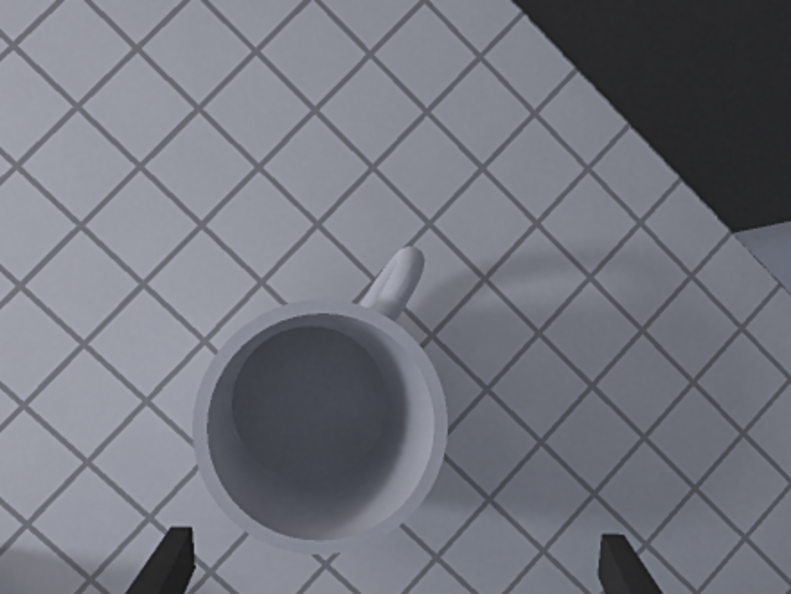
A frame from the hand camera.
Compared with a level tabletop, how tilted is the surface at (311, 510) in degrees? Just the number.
87
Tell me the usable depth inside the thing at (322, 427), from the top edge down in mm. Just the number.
81
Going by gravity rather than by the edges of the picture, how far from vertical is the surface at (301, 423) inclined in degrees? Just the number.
90
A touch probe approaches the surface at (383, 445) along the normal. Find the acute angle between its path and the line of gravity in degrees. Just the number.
85
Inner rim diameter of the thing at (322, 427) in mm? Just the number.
76
